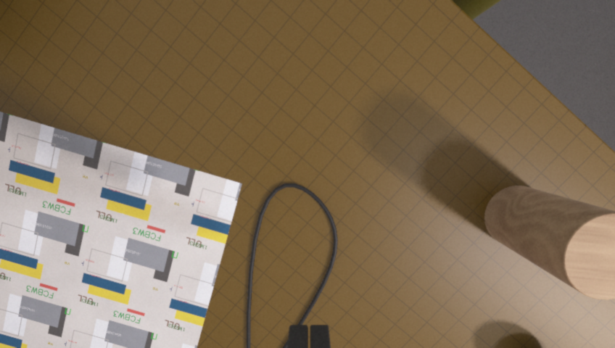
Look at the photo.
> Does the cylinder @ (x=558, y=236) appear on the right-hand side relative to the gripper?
yes
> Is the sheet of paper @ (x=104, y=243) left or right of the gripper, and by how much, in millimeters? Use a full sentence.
Seen from the wrist camera, the sheet of paper @ (x=104, y=243) is offset from the fingertips by 163 mm to the left.
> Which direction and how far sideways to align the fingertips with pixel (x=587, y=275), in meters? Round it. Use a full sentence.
The lateral offset of pixel (x=587, y=275) from the gripper fingertips is 0.15 m to the right.
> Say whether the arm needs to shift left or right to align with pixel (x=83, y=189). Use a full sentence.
In the photo, pixel (x=83, y=189) is found to the left of the gripper.
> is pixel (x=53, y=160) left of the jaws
yes
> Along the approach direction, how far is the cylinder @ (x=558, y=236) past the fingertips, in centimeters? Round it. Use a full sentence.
Depth-wise, along the approach, the cylinder @ (x=558, y=236) lies in front of the fingers by 2 cm.
